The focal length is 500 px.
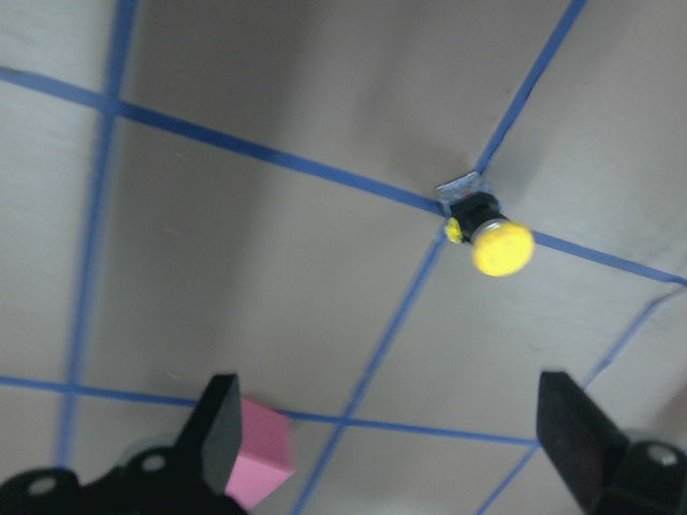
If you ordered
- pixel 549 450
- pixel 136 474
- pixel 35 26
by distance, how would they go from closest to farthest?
1. pixel 136 474
2. pixel 549 450
3. pixel 35 26

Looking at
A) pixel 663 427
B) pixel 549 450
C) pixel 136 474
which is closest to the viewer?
pixel 136 474

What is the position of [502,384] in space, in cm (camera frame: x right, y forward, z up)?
(15.3, 51.0, -13.1)

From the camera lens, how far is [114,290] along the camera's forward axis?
1.197ft

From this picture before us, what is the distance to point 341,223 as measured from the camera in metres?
0.367

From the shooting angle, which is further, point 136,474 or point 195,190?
point 195,190

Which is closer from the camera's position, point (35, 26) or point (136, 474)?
point (136, 474)

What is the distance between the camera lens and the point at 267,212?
35.2 cm

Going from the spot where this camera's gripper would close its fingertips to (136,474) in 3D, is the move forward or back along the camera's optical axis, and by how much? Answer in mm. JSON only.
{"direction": "back", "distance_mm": 65}

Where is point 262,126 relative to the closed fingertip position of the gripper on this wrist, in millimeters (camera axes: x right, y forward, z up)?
(-68, 156, 120)

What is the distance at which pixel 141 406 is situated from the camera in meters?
0.435

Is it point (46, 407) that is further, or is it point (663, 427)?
point (663, 427)

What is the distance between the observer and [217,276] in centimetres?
37.4

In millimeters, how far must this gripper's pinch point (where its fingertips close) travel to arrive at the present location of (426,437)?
414

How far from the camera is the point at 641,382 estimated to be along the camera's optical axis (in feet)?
1.813

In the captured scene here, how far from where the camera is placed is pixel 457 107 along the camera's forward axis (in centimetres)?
33.1

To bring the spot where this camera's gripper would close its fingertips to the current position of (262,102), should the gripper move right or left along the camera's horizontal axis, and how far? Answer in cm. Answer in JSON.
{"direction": "left", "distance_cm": 6.6}

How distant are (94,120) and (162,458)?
25.8 cm

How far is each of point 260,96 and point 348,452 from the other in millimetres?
380

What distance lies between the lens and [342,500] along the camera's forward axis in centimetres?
57.6

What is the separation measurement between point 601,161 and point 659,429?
0.422 meters

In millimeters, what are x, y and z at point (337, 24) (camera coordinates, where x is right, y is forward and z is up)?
(-9, 289, 133)

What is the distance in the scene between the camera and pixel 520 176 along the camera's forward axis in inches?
14.60

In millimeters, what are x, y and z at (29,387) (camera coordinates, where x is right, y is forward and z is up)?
(-260, 402, -107)

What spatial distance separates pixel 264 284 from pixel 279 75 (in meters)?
0.158

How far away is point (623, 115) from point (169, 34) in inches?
12.04
